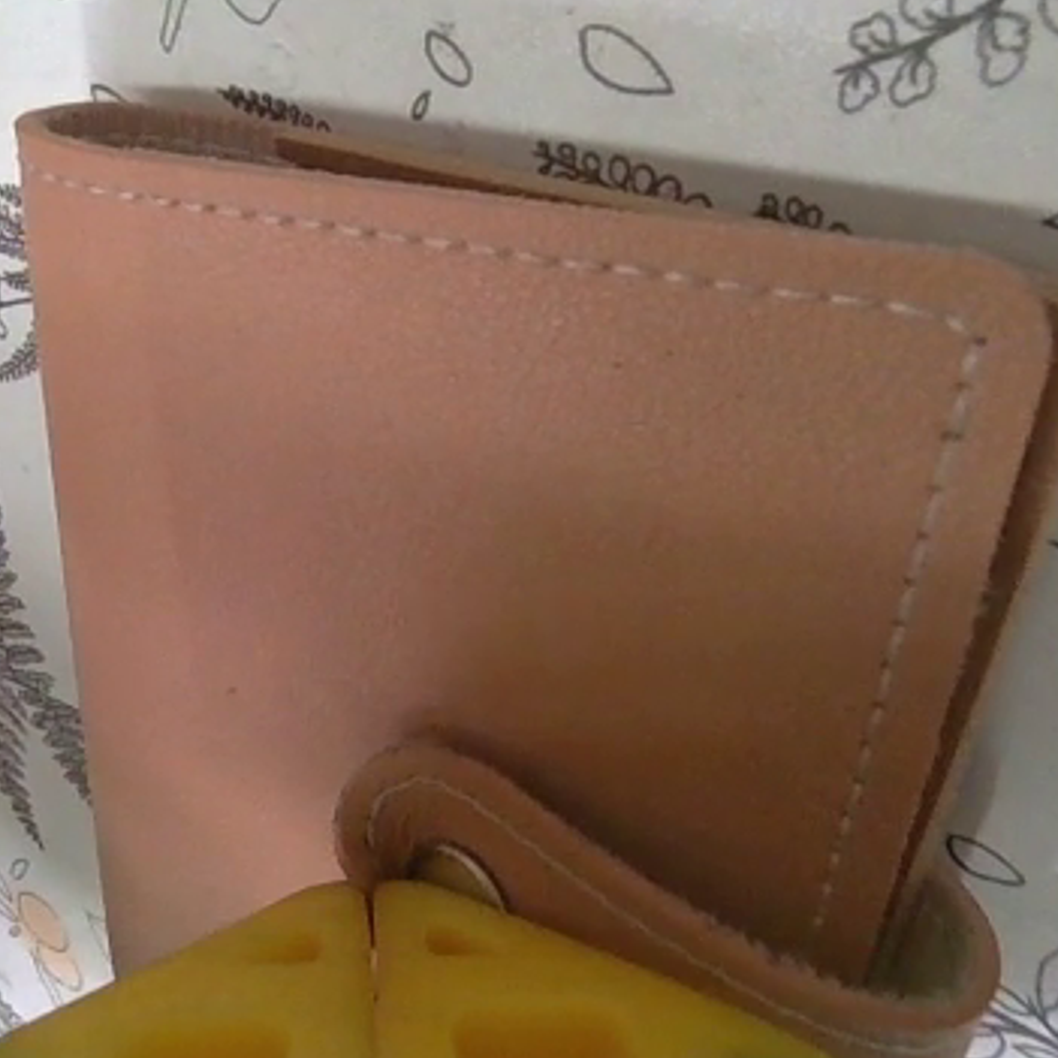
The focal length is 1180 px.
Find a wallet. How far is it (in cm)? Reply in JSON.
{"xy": [547, 547], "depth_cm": 7.8}
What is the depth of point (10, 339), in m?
0.125
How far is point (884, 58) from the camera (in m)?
0.067
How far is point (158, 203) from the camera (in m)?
0.084
